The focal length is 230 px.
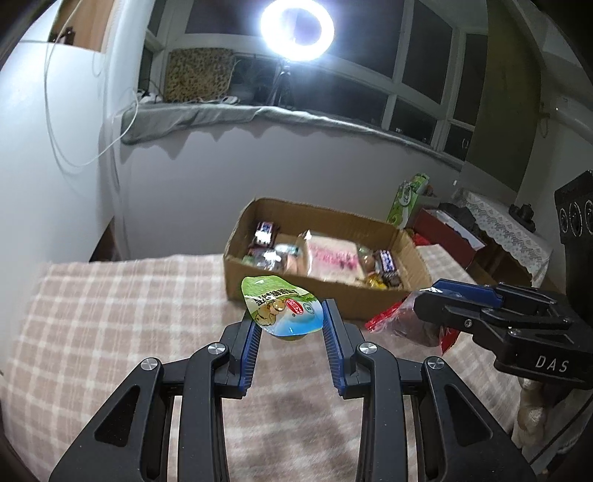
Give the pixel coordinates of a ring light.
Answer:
(296,27)

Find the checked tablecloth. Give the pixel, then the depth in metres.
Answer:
[111, 315], 0.199 metres

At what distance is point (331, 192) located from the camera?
32.02 inches

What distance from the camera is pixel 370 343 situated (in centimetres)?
8.1

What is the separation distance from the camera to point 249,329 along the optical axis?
0.307 feet

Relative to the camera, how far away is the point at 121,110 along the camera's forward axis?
44.2 cm

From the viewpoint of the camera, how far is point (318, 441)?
0.145 metres

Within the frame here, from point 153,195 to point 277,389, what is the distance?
66.0 centimetres

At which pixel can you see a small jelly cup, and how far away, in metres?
(274,296), 0.109 metres

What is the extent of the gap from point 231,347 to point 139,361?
17.5 cm

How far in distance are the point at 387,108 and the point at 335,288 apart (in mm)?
1770

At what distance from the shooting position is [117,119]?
421 millimetres

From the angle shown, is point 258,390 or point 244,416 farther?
point 258,390

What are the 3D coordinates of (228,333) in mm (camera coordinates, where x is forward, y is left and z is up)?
(91, 28, -38)

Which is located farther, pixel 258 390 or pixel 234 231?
pixel 234 231

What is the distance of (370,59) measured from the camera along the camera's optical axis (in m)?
1.156

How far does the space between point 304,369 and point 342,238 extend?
9.44 inches

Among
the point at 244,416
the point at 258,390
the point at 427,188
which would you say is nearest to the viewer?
the point at 244,416

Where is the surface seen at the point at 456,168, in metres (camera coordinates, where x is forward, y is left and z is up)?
(0.959, -0.894, 0.423)

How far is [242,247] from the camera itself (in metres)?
0.313
